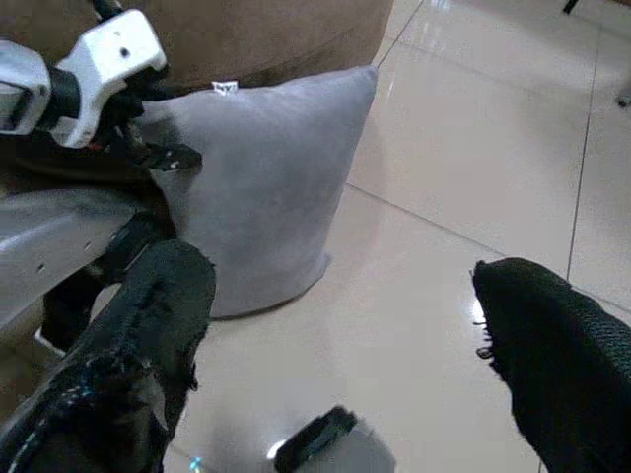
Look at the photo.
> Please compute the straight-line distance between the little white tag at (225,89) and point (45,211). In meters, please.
0.196 metres.
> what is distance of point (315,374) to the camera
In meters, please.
0.626 metres.
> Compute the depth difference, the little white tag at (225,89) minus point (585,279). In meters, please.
-0.378 metres.
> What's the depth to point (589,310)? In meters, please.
0.068 metres.
